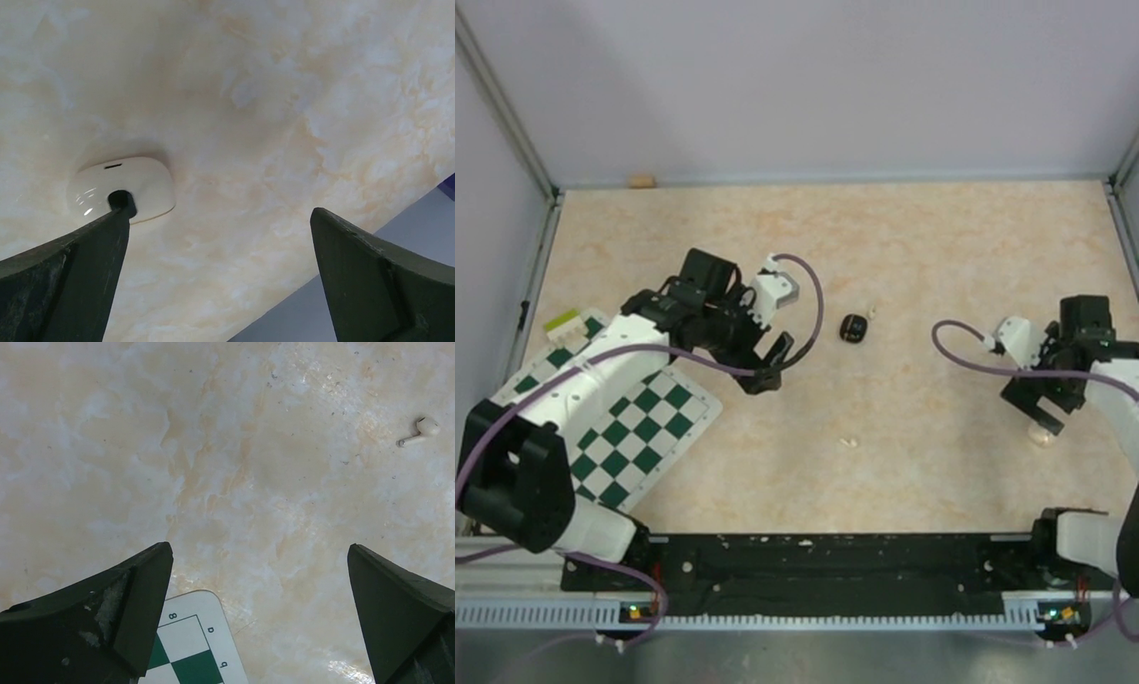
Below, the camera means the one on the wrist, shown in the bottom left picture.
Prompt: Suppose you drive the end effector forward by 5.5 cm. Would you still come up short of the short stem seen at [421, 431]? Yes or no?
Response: yes

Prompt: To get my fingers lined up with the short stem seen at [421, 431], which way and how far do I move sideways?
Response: right: 13.4 cm

